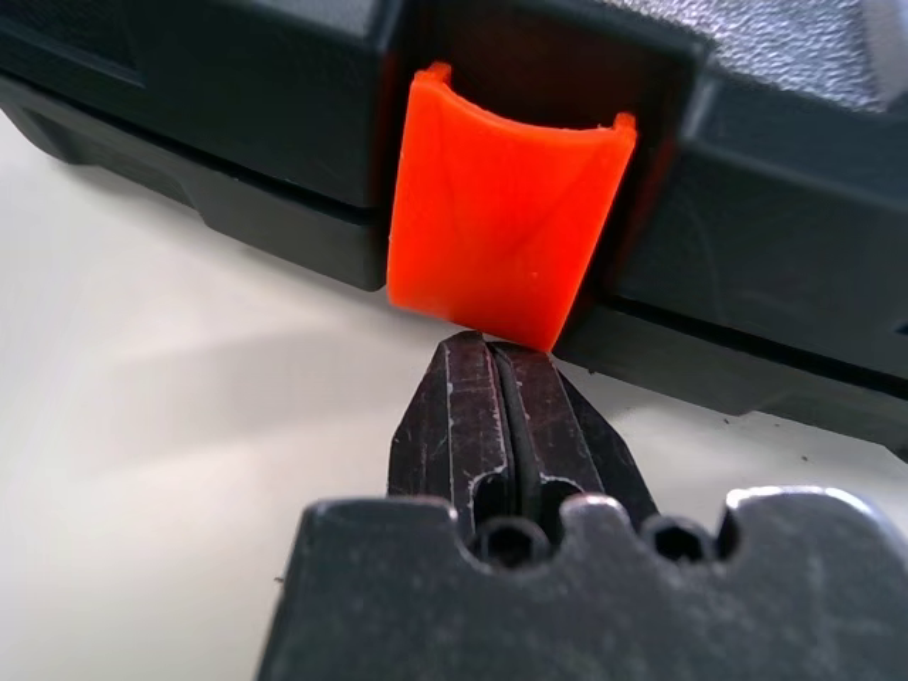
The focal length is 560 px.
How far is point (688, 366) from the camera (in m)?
0.087
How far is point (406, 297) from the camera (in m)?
0.090
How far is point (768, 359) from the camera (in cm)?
7.7
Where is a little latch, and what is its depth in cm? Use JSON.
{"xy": [507, 214], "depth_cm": 7.0}
